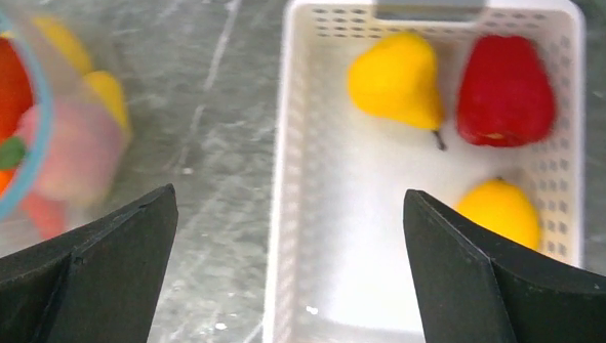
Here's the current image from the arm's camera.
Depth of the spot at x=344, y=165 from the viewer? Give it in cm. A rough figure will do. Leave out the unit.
40
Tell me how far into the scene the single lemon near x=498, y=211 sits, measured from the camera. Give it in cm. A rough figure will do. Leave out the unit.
33
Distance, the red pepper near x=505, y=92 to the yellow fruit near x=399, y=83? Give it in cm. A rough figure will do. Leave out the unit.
8
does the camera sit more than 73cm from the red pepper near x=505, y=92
nope
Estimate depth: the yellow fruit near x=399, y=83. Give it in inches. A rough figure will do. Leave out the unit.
13
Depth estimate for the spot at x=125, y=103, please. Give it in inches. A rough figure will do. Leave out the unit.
17
